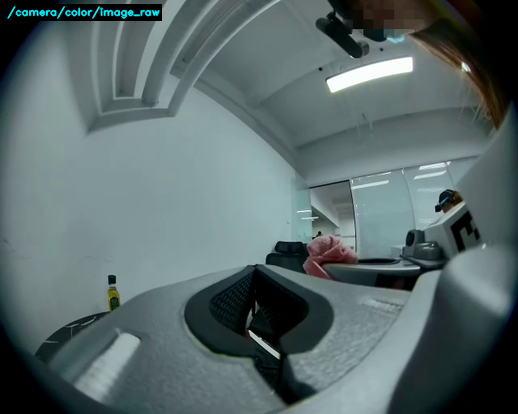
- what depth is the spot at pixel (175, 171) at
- 77.4 cm, roughly.
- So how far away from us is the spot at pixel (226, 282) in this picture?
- Looks like 7.2 cm.
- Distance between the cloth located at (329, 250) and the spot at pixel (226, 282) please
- The distance is about 11.6 cm.
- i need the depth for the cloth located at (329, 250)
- 12.3 cm.
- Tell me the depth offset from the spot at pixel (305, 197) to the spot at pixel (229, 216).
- Something like -140.0 cm.
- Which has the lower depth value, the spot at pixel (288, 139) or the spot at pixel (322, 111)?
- Closer: the spot at pixel (322, 111)
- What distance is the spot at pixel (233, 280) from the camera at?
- Around 7.6 cm.
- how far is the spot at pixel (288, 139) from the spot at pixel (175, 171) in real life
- About 276.3 cm, straight-line.
